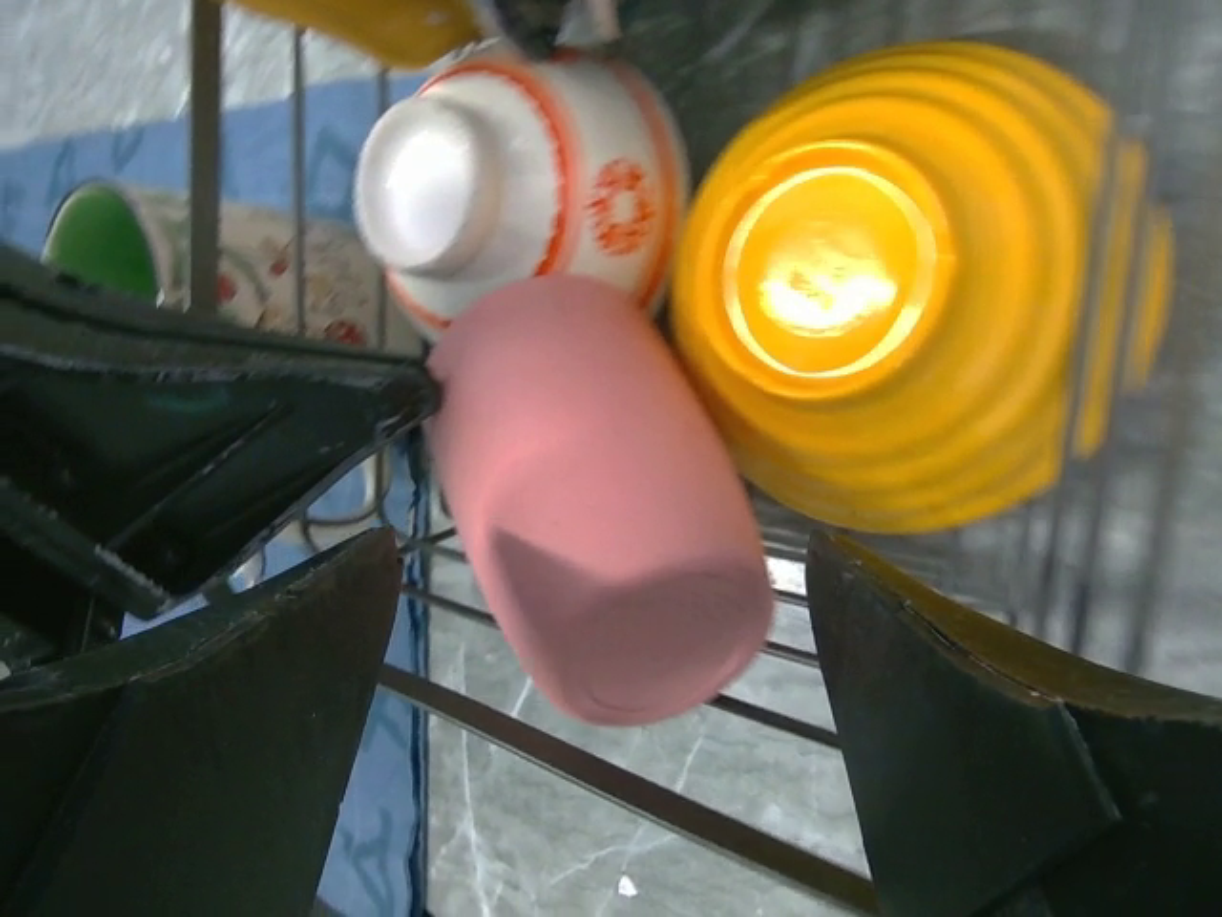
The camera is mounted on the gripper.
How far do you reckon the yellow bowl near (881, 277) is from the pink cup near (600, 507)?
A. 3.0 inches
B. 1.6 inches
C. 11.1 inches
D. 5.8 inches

A

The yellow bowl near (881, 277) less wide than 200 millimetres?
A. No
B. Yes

B

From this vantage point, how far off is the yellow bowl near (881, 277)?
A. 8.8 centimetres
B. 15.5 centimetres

B

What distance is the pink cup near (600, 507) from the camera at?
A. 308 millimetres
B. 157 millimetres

B

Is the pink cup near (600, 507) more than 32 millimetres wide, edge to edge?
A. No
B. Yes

B

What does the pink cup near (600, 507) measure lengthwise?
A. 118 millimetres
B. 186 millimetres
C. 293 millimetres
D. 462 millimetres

A

